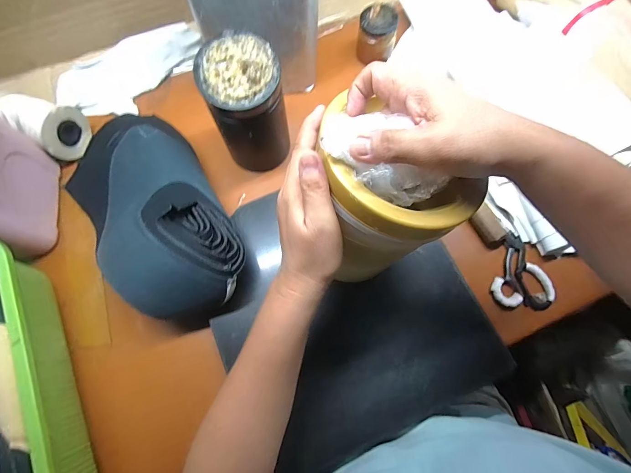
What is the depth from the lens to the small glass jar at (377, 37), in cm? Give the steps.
Edges: (380, 2), (374, 61)
Actual size parallel to the image plane: about 9.6 cm
Size in the image = sqrt((380 - 374)^2 + (61 - 2)^2) = 59 px
Focal length: about 310 px
Distance from the camera = focal length * actual size / size in the image = 310 * 9.6 / 59 = 50.4 cm
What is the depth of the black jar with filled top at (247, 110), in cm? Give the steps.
Edges: (215, 38), (278, 166)
Actual size parallel to the image plane: about 18.6 cm
Size in the image = sqrt((278 - 215)^2 + (166 - 38)^2) = 143 px
Distance from the camera = focal length * actual size / size in the image = 310 * 18.6 / 143 = 40.3 cm
